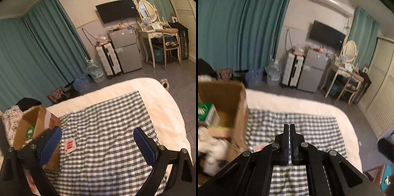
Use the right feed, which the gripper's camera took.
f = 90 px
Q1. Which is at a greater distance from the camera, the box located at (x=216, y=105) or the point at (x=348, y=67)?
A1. The point at (x=348, y=67), I'd say.

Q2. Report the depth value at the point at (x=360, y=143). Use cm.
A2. About 110.1 cm from the camera.

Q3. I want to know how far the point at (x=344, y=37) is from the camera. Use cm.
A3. The point at (x=344, y=37) sits about 147.8 cm away.

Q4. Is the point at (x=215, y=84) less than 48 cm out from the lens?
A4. yes

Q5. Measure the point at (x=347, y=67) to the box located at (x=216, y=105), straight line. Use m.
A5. Around 1.987 m, point to point.

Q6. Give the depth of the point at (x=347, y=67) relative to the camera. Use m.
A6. Looks like 1.585 m.

